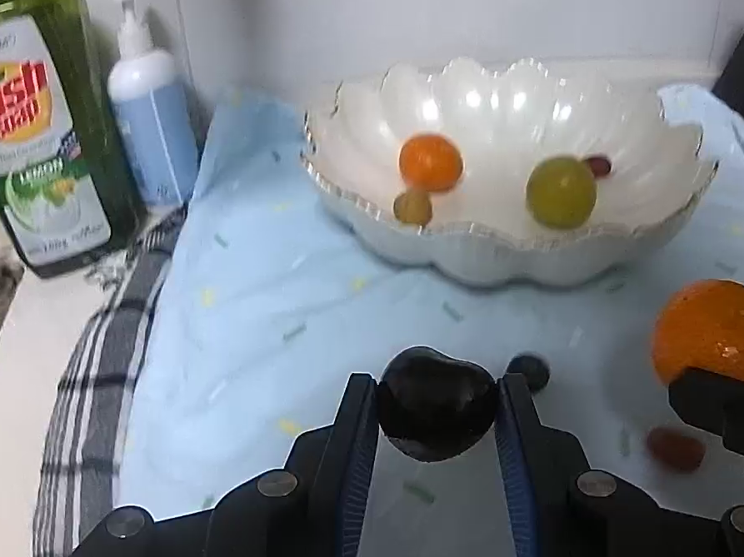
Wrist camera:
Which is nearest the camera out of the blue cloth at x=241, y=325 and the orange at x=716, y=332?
Of the blue cloth at x=241, y=325 and the orange at x=716, y=332, the shallower in depth is the orange.
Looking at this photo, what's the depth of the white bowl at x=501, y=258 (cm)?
The white bowl at x=501, y=258 appears at a camera distance of 25.3 cm.
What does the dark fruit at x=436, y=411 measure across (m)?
The dark fruit at x=436, y=411 is approximately 0.028 m in width.
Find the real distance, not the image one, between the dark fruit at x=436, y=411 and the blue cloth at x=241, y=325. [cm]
The Euclidean distance from the dark fruit at x=436, y=411 to the blue cloth at x=241, y=325 measures 20.3 cm.
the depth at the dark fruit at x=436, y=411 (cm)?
The distance between the lens and the dark fruit at x=436, y=411 is 11.2 cm.
